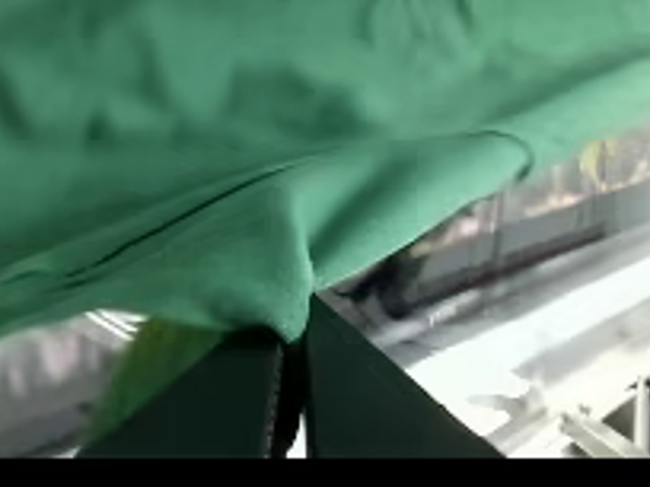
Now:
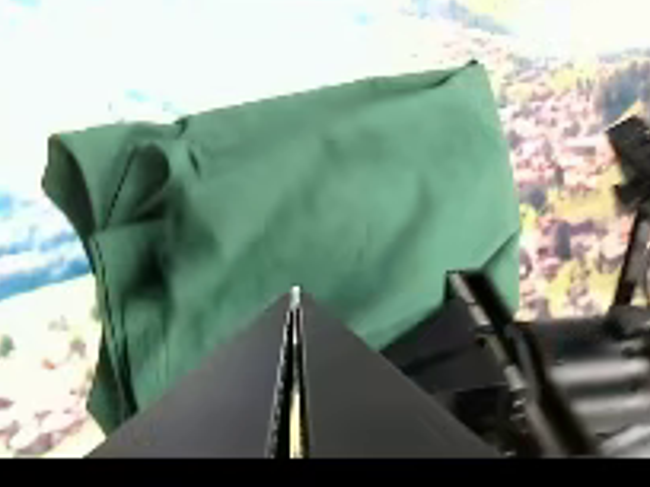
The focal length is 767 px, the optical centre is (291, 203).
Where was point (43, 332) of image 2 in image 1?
out of view
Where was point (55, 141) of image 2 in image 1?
out of view
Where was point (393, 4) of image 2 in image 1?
out of view
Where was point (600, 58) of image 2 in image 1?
out of view
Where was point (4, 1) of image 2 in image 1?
out of view
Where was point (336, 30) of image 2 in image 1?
out of view
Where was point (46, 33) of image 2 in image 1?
out of view
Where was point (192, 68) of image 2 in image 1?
out of view
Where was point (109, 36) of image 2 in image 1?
out of view
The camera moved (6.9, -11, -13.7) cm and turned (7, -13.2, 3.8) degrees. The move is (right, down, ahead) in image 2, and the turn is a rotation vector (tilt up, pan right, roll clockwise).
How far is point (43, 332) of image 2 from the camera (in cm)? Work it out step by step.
In image 1: out of view, so can't triangulate
Estimated depth ≈ 47.6 cm
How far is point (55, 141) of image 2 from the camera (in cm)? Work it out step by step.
In image 1: out of view, so can't triangulate
Estimated depth ≈ 46.8 cm
